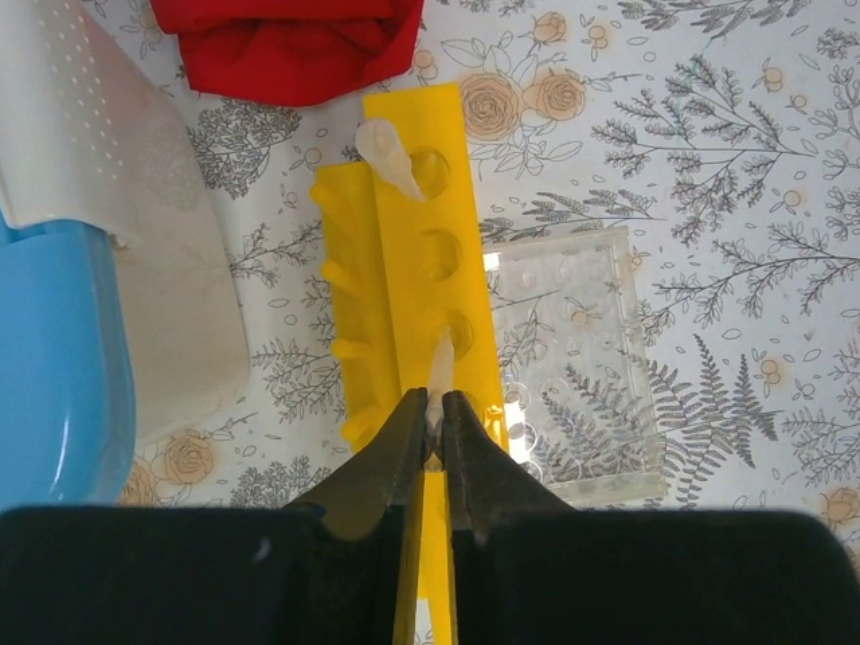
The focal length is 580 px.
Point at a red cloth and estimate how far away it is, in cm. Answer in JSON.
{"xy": [289, 40], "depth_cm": 29.4}
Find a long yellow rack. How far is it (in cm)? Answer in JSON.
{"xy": [403, 289], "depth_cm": 22.3}
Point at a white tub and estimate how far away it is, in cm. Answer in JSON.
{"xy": [182, 309], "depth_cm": 24.9}
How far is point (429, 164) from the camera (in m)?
0.226
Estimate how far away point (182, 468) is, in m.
0.312
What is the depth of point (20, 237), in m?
0.130
